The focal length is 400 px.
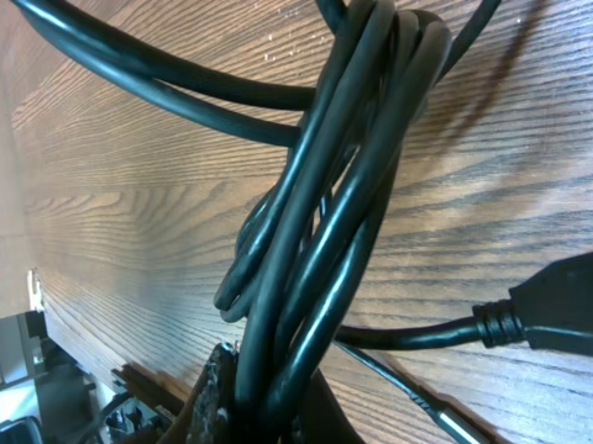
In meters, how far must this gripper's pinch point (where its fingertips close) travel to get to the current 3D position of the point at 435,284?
0.110

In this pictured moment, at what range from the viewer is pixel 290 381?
0.067m

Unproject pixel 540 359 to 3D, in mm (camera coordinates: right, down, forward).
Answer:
(93, 53, 157)

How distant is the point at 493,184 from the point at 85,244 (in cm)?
50.1

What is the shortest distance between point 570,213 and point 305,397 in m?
0.124

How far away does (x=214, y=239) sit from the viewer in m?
0.299

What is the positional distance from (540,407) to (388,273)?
7.9 cm

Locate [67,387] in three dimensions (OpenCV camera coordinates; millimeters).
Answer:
(-1996, 1448, 3377)

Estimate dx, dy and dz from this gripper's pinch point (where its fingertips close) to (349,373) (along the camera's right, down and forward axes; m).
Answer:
(0.034, 0.050, 0.131)

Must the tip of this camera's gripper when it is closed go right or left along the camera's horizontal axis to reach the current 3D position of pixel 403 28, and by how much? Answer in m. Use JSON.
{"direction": "right", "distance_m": 0.025}

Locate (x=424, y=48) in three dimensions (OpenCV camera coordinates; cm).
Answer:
(2.3, -3.1, 7.2)

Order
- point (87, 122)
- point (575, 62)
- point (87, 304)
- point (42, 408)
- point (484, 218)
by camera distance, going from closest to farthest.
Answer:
point (575, 62)
point (484, 218)
point (87, 122)
point (87, 304)
point (42, 408)

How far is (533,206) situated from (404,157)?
0.055 metres

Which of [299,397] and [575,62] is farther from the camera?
[575,62]

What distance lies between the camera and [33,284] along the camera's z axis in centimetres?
74.9

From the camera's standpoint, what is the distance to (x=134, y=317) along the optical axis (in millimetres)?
433

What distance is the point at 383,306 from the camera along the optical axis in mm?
203

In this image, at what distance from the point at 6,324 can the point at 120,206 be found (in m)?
3.550

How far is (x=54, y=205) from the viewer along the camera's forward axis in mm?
587

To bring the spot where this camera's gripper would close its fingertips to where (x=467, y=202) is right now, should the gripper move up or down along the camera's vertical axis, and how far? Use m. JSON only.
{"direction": "up", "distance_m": 0.042}

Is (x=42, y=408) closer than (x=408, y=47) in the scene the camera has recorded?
No

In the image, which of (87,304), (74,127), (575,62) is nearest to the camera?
(575,62)

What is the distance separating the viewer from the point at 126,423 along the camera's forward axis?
0.401 metres

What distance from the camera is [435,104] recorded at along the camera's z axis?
0.556 feet

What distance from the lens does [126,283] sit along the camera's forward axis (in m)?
0.432

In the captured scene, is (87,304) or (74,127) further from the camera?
(87,304)

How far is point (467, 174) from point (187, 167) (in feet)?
0.699
